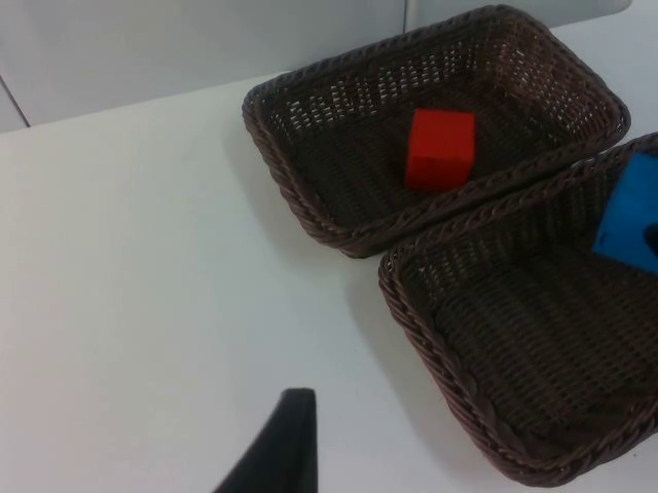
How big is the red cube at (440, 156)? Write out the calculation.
True span: about 6.5 cm
Edges: (437, 190), (445, 111)
Apparent span = sqrt((445 - 437)^2 + (190 - 111)^2) = 79 px
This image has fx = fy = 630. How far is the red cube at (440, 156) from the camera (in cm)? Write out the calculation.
Distance from the camera = focal length * true span / apparent span = 630 * 6.5 / 79 = 51.8 cm
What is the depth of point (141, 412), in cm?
46.5
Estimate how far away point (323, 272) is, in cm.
52.7
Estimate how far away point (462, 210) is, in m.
0.482
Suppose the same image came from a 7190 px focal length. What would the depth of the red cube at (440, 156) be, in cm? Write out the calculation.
Distance from the camera = focal length * true span / apparent span = 7190 * 6.5 / 79 = 591.6 cm
